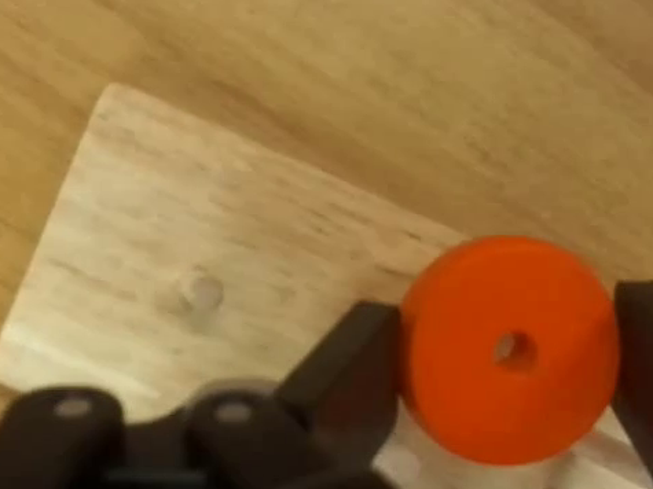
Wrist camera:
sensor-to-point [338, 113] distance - 189 mm.
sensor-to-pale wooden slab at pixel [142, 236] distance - 171 mm.
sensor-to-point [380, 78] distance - 191 mm.
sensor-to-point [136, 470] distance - 110 mm.
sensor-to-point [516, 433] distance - 161 mm.
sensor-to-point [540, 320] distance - 161 mm.
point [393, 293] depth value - 186 mm.
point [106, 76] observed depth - 176 mm.
